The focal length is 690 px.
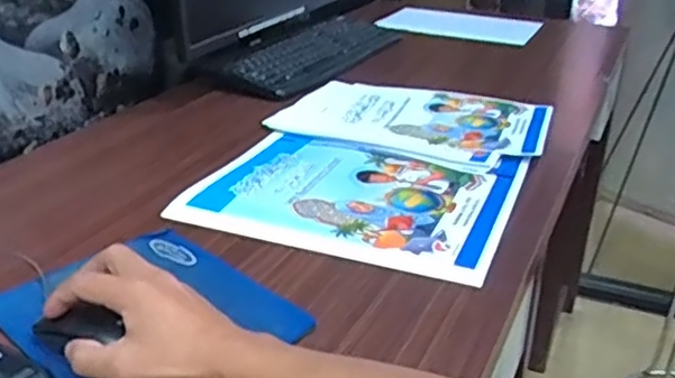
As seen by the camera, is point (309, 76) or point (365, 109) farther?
point (309, 76)

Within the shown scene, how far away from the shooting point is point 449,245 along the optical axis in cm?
64.8

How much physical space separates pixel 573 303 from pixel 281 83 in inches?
52.24

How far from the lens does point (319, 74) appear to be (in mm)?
1105

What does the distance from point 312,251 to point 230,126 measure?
35.9cm

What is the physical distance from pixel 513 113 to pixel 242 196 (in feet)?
1.53

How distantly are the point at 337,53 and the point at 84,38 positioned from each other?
1.437ft

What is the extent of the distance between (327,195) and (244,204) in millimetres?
89

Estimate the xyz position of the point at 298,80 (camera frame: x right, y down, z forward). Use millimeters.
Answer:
(-61, -168, 1069)

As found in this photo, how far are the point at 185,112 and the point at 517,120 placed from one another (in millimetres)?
476

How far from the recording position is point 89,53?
949 mm

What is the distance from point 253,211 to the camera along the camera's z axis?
0.70 m

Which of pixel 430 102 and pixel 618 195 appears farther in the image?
pixel 618 195

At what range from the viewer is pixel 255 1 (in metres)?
1.44

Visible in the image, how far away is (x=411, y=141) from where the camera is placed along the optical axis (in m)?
0.88

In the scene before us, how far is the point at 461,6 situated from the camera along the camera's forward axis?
2006 mm

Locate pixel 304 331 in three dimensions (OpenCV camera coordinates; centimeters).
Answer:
(-2.5, 11.0, 53.3)

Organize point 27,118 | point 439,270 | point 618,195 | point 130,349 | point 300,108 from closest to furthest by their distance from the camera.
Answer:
point 130,349 < point 439,270 < point 27,118 < point 300,108 < point 618,195

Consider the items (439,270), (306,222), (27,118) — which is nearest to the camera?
(439,270)

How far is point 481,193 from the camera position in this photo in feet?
2.48

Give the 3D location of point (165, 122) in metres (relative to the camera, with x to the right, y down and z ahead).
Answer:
(-0.250, -0.096, 1.010)

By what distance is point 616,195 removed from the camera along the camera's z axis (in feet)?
8.90

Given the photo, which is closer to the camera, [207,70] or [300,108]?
[300,108]
